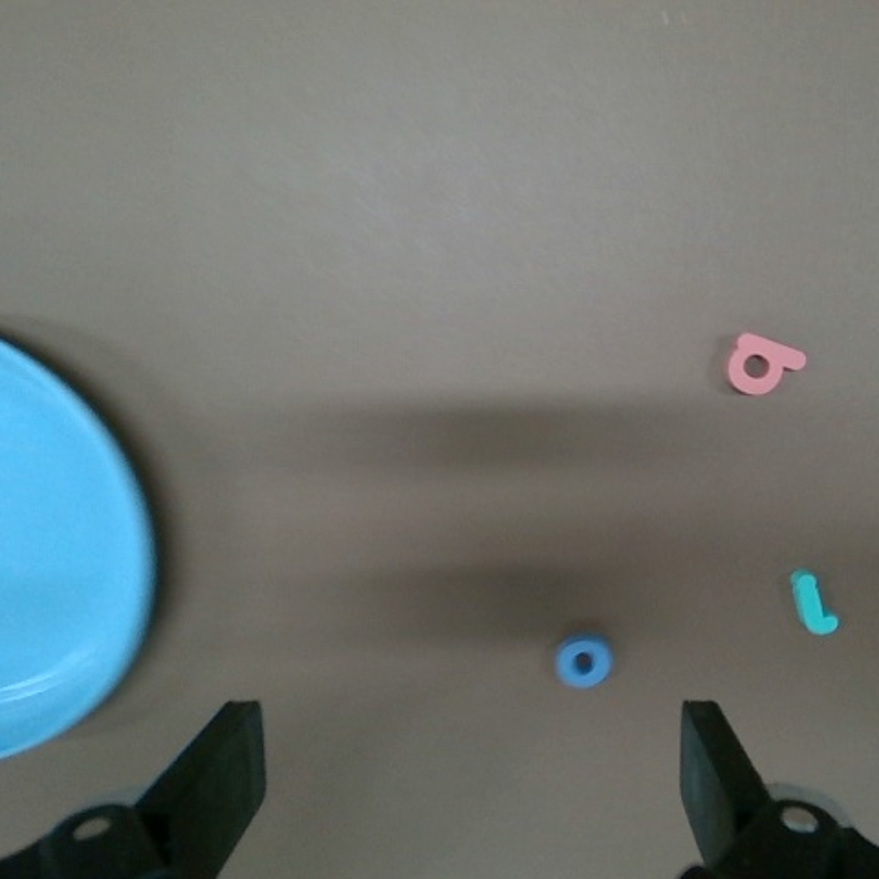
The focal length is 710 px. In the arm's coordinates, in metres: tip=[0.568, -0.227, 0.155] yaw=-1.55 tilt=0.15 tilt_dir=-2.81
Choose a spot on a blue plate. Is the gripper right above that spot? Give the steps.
Blue plate: pixel (39, 522)
Going straight down, the gripper lands at: (478, 503)
Error right in the image ≈ -0.191 m
Error up in the image ≈ 0.001 m
Image right, in the arm's axes = (cos(yaw), sin(yaw)) = (cos(-1.55), sin(-1.55)) = (0.021, -1.000)
Image up, in the arm's axes = (-sin(yaw), cos(yaw)) = (1.000, 0.021)
Move = error right · image right + error up · image up = -0.191 · (0.021, -1.000) + 0.001 · (1.000, 0.021) = (-0.003, 0.191) m
Goal = tip + move = (0.568, -0.227) + (-0.003, 0.191) = (0.565, -0.036) m
Length of the move = √((-0.003)² + 0.191²) = 0.191 m
Lined up (within 0.02 m)? 0.191 ≥ 0.02, so no
